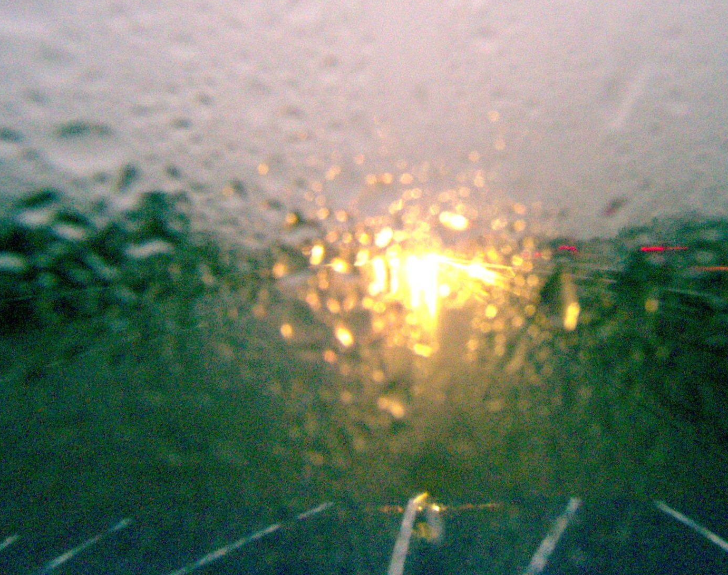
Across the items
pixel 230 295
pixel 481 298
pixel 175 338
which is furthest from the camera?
pixel 230 295

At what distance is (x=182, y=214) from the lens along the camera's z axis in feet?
72.3

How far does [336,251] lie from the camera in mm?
68574

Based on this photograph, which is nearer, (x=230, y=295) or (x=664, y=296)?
(x=664, y=296)

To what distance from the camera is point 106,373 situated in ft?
25.3

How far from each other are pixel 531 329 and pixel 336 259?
5855 centimetres

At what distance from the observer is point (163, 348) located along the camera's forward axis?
9.55 meters

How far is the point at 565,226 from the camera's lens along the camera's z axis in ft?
179

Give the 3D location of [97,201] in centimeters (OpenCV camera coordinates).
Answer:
(-2068, -687, 3995)

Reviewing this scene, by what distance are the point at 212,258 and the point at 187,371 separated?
1007 inches

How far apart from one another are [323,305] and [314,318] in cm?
262

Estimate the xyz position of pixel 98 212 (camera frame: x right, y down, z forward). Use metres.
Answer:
(-20.82, -6.07, 40.39)

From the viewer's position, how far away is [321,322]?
11893mm

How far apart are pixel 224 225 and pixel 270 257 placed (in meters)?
18.8

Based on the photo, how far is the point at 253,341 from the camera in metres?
9.84

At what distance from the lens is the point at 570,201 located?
176 ft

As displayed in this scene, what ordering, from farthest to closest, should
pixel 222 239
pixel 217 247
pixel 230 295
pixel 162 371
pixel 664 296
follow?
pixel 222 239
pixel 217 247
pixel 230 295
pixel 664 296
pixel 162 371

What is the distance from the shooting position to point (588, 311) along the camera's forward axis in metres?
8.16

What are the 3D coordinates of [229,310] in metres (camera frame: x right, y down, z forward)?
(-4.14, 0.68, 15.67)

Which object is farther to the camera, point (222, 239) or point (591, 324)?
point (222, 239)

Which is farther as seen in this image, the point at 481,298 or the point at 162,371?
the point at 481,298

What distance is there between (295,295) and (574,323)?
1211 cm

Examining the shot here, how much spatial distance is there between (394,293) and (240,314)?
11411mm
